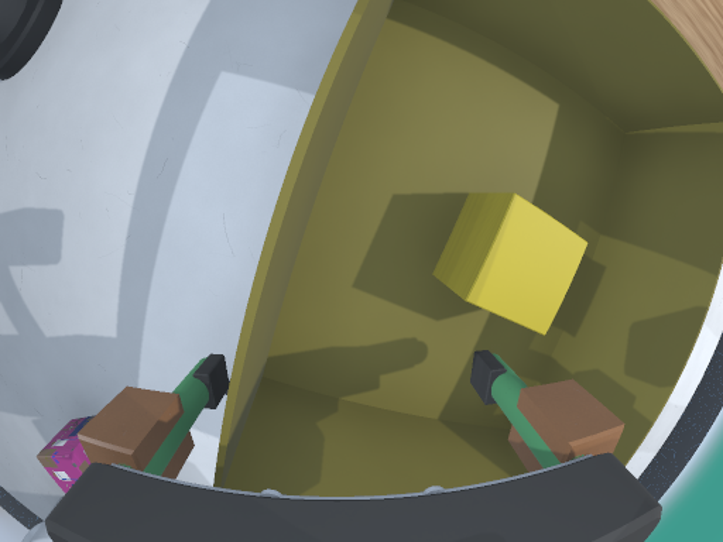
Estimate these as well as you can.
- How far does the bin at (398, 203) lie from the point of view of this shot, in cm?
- 14.3 centimetres
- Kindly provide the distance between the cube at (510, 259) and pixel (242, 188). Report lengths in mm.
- 116 millimetres
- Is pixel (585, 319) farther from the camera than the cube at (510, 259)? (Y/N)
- Y
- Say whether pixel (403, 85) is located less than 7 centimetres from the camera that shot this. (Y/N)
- N
